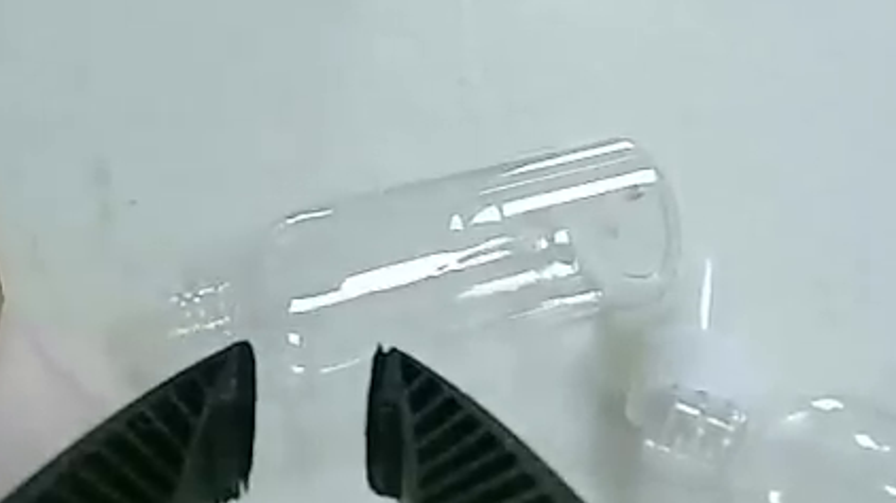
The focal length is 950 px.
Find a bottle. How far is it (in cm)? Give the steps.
Position in the image: (546, 232)
Opposite edges: (170, 323), (673, 209)
Span in pixels = sqrt((673 - 170)^2 + (323 - 209)^2) = 516 px
Real span ≈ 13.5 cm
Depth = focal length * real span / span in pixels = 950 * 13.5 / 516 = 24.9 cm
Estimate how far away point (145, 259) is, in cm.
23.7
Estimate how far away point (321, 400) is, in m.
0.218
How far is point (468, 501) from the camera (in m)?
0.106
